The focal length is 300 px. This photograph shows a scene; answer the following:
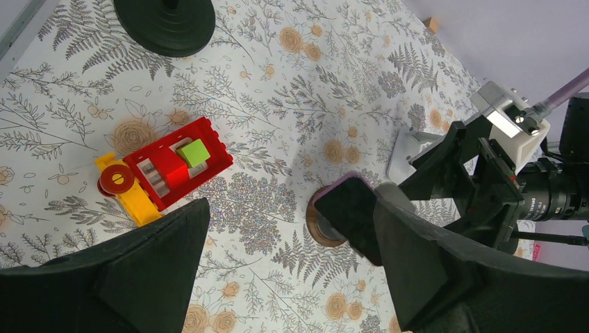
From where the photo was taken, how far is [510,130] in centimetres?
24.6

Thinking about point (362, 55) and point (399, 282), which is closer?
point (399, 282)

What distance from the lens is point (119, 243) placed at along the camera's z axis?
3.44 inches

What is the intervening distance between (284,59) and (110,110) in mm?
241

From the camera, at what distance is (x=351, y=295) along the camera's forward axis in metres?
0.471

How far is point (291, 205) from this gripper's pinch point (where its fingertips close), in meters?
0.279

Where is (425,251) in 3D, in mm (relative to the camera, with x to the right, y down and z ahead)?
(40, 26, 93)

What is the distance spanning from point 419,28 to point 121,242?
69.7cm

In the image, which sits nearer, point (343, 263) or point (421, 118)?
point (343, 263)

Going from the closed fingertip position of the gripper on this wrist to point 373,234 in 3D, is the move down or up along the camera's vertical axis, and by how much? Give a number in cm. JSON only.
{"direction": "down", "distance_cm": 6.2}

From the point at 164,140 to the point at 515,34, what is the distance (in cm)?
69.7

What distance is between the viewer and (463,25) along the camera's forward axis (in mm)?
624

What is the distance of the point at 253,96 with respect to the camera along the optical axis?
0.410m

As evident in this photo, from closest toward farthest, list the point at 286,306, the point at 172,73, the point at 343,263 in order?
the point at 172,73 < the point at 286,306 < the point at 343,263

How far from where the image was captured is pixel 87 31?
31.5 centimetres

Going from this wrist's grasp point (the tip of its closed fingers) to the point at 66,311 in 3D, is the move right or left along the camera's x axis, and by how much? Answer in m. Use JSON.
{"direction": "left", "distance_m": 0.043}

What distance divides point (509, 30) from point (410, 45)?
20.4 cm

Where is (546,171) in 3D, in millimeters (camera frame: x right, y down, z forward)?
(239, 1, 281)

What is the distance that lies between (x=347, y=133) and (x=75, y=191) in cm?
37.3

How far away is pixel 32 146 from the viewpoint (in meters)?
0.284

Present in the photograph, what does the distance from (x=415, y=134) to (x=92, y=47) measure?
1.656ft

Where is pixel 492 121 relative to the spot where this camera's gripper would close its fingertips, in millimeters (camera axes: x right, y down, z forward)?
(168, -59, 100)

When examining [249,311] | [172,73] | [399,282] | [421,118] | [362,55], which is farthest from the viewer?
[421,118]

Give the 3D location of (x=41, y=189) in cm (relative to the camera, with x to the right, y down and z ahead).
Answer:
(-24.6, 1.9, 28.5)

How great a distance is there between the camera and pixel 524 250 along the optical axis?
78.3cm

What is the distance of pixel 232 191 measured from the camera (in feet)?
1.259

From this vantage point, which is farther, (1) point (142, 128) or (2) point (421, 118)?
(2) point (421, 118)
